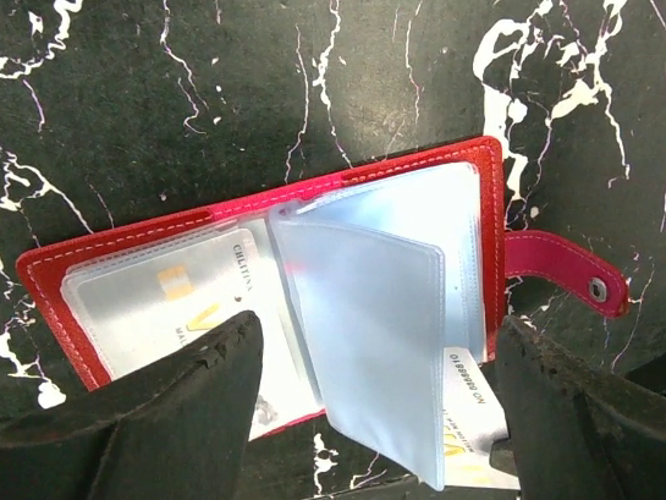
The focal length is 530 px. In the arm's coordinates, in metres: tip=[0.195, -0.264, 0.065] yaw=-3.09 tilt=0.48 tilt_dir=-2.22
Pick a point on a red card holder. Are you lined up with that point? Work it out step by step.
Red card holder: at (540, 254)
Where the gripper would land: (360, 292)
Offset right in the image ~ 0.081 m
Offset up in the image ~ -0.012 m (measured in the arm's xy plane; from this camera angle, the point appears above the landing spot)
Image right, in the arm's axes = (cos(yaw), sin(yaw)) = (cos(-3.09), sin(-3.09)) = (-0.999, -0.052)
Image up, in the arm's axes = (-sin(yaw), cos(yaw)) = (0.052, -0.999)
Move = offset right * image right + offset up * image up = 0.081 * (-0.999, -0.052) + (-0.012) * (0.052, -0.999) = (-0.082, 0.008) m
New position = tip + move = (0.195, -0.264) + (-0.082, 0.008) = (0.113, -0.256) m
Distance to move = sqrt((-0.082)**2 + 0.008**2) = 0.082 m
Lined up (within 0.02 m)? 0.082 >= 0.02, so no
